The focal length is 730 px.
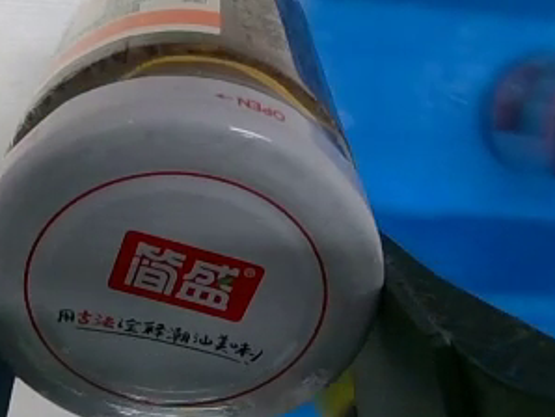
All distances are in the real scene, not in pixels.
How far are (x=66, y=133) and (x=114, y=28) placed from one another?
0.113 feet

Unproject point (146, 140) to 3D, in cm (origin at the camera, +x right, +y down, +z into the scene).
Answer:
(-1.7, -0.9, 9.5)

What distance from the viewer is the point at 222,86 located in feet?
0.334

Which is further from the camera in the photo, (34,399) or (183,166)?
(34,399)

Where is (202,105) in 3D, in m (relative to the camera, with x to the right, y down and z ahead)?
(-0.010, -0.014, 0.097)

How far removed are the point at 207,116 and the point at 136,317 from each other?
0.034 metres

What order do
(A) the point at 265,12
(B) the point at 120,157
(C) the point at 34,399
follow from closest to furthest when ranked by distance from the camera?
1. (B) the point at 120,157
2. (A) the point at 265,12
3. (C) the point at 34,399

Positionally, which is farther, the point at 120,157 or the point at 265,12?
the point at 265,12

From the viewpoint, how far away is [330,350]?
117mm

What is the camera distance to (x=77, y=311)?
108mm

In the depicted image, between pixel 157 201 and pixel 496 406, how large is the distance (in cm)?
5.0

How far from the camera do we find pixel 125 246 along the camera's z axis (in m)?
0.102

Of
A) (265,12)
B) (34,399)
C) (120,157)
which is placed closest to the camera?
(120,157)

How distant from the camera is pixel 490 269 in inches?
13.07

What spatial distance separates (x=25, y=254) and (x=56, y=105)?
2.2cm

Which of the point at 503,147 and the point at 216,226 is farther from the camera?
the point at 503,147

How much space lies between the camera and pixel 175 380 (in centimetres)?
11.7

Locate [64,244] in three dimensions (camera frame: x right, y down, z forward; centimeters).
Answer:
(-3.0, 0.5, 10.1)

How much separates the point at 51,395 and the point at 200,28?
6.5 cm

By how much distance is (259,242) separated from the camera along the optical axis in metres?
0.104

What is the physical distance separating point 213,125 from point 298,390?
0.049m

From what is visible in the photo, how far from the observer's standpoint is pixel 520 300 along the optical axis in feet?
0.974

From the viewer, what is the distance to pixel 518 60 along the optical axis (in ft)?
1.255
